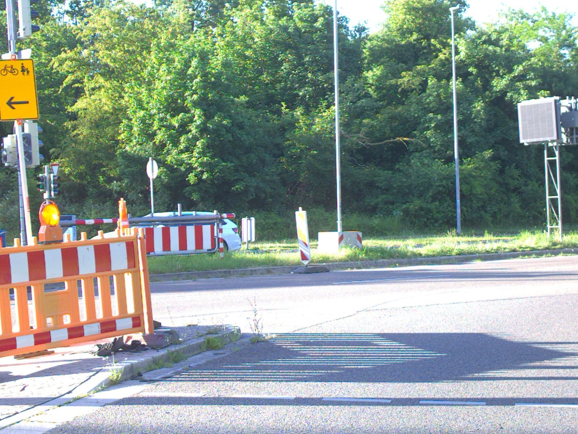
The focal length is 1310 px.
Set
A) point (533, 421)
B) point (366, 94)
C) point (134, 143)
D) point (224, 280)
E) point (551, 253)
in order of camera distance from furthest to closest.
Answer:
point (366, 94) > point (134, 143) > point (551, 253) > point (224, 280) > point (533, 421)

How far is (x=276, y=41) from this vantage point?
6590 centimetres

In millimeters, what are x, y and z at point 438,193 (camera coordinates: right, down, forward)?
(6842, -1077, 59887)

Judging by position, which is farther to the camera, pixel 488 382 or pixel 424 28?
pixel 424 28

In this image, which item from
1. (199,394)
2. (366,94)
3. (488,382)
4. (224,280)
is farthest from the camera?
(366,94)

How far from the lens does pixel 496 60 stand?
6647 cm

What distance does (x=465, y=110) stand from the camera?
62943 millimetres

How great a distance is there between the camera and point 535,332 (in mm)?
14709

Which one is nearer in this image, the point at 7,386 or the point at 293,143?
the point at 7,386

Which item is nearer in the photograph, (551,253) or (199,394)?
(199,394)

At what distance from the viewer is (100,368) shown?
11068 millimetres

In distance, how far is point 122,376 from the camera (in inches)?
415

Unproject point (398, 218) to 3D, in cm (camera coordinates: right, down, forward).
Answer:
(486, 5, 5836)

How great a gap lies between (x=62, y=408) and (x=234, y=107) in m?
46.4

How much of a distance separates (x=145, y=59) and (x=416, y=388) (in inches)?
2108

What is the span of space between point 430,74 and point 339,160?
806cm

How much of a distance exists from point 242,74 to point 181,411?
46755 millimetres

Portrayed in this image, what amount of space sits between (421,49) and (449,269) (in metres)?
41.9

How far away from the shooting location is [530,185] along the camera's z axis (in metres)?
63.3

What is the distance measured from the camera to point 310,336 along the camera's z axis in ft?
46.6

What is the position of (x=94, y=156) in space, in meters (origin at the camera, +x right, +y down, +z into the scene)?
(-8.99, -2.78, 60.28)

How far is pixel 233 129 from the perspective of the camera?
181 feet

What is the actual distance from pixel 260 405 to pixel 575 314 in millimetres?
8086
